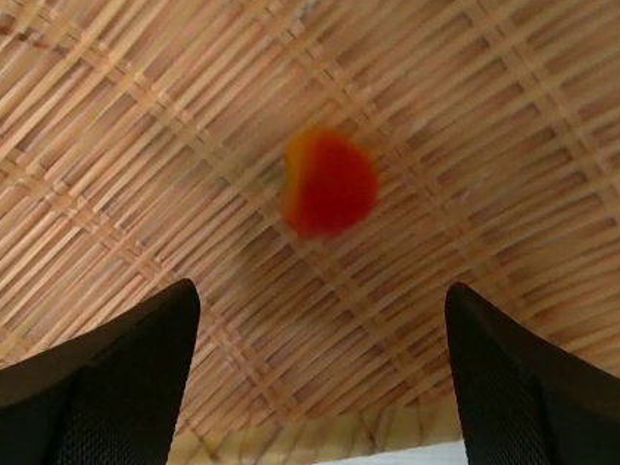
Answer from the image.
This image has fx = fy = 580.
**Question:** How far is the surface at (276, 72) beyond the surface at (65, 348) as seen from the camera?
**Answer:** ~0.042m

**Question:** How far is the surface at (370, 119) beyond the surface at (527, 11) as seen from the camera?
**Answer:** ~0.026m

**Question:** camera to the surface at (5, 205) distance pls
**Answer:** ~0.159m

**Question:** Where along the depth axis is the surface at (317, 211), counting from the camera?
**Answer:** ~0.157m

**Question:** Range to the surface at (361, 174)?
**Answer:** ~0.151m

